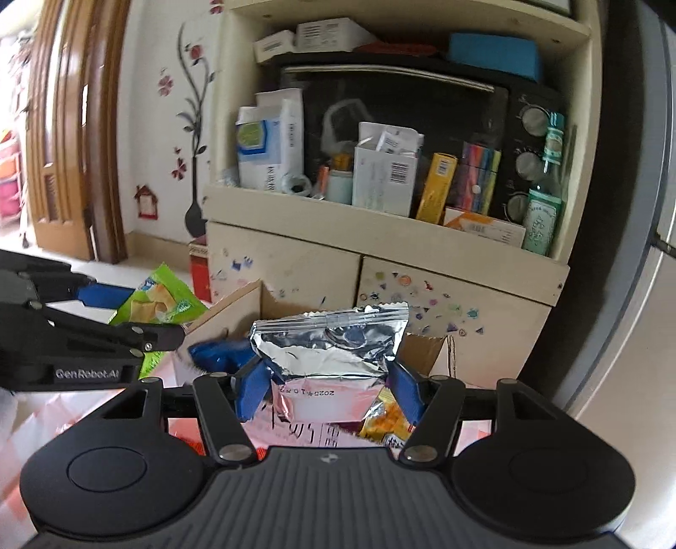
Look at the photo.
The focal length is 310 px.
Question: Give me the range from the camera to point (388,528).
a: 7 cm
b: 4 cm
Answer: b

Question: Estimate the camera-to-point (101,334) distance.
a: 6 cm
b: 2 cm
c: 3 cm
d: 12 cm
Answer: d

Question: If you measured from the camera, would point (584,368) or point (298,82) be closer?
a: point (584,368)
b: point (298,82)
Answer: a

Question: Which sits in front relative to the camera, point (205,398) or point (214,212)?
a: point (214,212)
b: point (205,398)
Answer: b

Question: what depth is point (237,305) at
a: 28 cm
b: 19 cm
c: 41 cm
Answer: c

